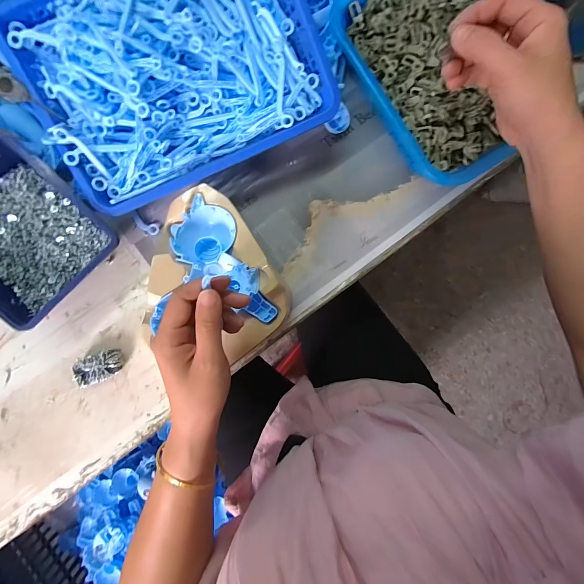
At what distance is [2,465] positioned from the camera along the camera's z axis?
362mm

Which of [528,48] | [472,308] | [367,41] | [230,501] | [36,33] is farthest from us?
[472,308]

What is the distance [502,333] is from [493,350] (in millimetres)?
71

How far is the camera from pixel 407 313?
1.075m

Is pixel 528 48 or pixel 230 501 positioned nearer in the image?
pixel 528 48

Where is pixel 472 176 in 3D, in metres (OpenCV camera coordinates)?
(0.200, -0.128, 0.328)

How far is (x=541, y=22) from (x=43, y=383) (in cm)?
60.4

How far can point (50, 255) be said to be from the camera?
0.342 metres

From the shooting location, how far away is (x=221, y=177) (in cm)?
38.3

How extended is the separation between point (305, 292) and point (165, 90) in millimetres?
271

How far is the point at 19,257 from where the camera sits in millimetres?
337

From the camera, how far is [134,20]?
0.281 m

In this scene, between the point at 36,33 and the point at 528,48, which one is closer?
the point at 528,48

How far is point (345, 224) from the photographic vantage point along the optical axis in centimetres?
37.9

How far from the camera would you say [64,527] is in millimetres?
1051

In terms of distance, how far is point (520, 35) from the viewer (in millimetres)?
238

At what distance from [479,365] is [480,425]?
209 millimetres

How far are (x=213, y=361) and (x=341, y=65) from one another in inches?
15.52

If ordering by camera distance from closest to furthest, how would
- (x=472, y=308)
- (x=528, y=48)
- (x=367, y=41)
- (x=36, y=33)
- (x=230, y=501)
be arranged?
(x=528, y=48), (x=36, y=33), (x=367, y=41), (x=230, y=501), (x=472, y=308)

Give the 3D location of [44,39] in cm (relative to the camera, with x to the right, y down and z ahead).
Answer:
(-24.4, -24.9, 28.7)

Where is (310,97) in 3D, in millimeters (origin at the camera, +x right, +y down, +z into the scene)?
(20, -218, 327)

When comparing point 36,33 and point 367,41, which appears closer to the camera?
point 36,33

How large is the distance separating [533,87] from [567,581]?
313mm
